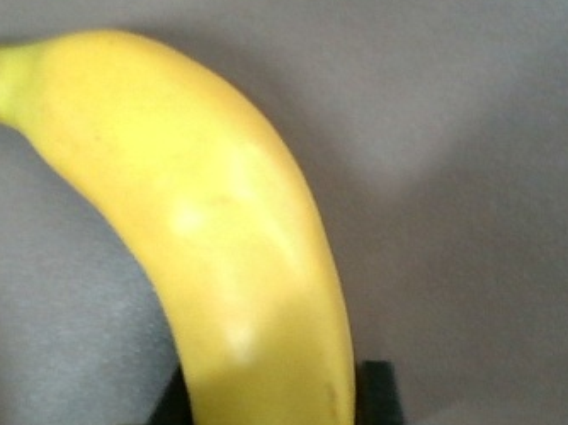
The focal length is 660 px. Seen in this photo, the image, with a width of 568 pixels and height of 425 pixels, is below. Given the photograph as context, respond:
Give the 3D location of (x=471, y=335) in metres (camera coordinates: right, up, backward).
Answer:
(0.045, -0.030, -0.158)

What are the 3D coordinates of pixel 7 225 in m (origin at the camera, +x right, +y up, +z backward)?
(-0.069, -0.003, -0.170)

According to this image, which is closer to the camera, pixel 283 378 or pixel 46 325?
pixel 283 378

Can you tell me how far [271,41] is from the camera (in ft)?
0.516

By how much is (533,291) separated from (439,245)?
2.5 centimetres

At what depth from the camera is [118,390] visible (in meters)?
0.171

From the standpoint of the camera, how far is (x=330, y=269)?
135 mm

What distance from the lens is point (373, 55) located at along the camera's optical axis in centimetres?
15.5

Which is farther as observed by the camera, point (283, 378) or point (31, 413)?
point (31, 413)

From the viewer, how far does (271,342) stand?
0.127 metres

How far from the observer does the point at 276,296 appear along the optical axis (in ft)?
0.416

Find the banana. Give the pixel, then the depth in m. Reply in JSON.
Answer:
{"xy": [220, 267], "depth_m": 0.126}

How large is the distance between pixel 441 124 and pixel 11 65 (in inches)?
3.86

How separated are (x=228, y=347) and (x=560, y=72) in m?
0.098

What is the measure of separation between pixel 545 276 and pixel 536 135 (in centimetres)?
3.4

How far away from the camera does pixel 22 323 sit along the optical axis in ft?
0.566

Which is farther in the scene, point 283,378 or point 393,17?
point 393,17

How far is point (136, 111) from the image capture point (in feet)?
0.427
